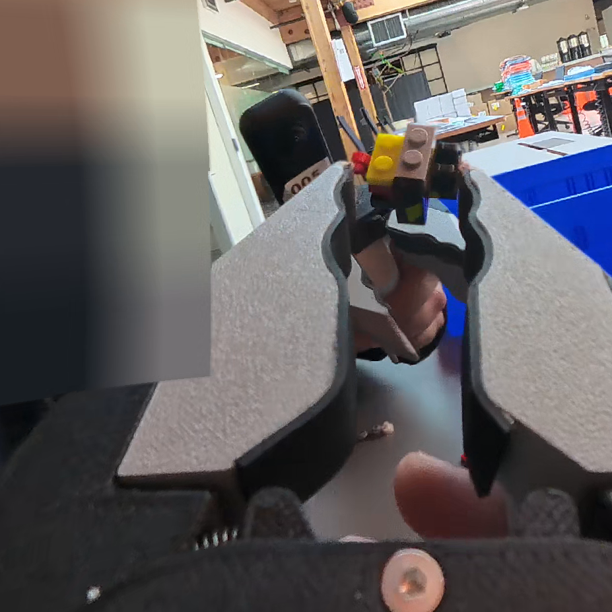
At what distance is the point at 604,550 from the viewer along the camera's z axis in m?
0.052

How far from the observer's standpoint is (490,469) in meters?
0.076

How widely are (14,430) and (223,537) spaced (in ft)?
1.148

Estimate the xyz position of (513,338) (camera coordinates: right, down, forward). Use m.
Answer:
(0.033, 0.005, 0.079)

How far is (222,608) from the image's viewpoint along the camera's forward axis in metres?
0.056

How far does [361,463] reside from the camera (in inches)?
14.37

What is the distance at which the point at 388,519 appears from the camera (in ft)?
1.014

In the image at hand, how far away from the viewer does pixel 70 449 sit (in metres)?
0.076

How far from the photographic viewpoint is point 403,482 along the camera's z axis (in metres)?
0.134

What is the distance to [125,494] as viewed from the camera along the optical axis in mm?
71

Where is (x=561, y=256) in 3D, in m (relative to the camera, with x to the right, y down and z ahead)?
(0.048, -0.009, 0.092)

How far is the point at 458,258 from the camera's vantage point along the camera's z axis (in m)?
0.264

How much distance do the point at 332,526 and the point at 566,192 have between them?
47.0cm

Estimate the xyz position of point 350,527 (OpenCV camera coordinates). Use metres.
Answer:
(0.030, 0.117, 0.315)
